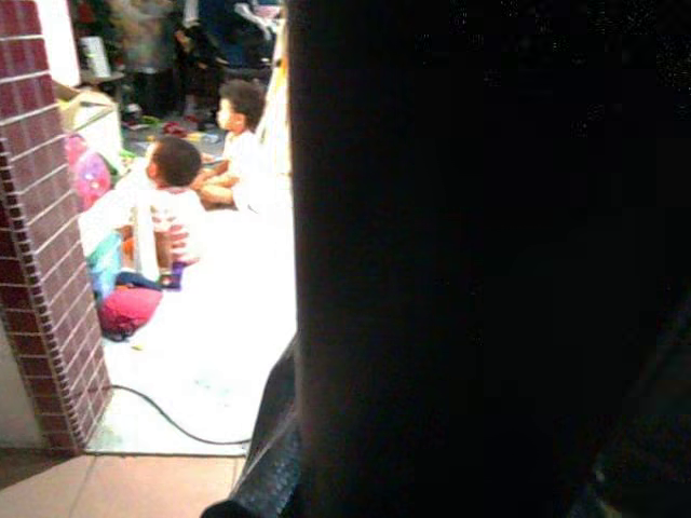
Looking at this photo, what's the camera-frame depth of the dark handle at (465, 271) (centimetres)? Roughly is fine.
Somewhere near 6 centimetres.

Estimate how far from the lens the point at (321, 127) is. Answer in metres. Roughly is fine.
The point at (321, 127) sits about 0.06 metres away.

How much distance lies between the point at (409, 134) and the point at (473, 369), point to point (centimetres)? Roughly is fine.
roughly 4 centimetres

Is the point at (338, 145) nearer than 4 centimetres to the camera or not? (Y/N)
N

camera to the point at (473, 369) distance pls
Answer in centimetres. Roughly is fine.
Estimated at 7 centimetres.

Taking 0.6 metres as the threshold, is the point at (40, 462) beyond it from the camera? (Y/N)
Y

